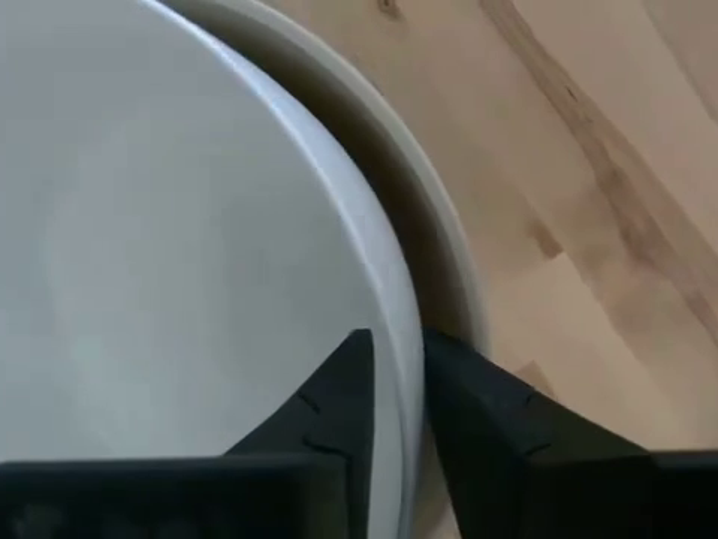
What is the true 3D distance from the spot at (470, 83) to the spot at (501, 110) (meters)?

Just about 0.021 m.

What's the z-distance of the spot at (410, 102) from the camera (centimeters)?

It's 25.5 cm away.

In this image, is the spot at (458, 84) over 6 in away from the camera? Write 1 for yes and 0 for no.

1

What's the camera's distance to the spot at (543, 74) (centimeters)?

23.9 cm, roughly.

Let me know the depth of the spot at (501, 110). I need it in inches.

The depth is 9.7 in.

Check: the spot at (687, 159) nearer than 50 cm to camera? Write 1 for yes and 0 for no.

1

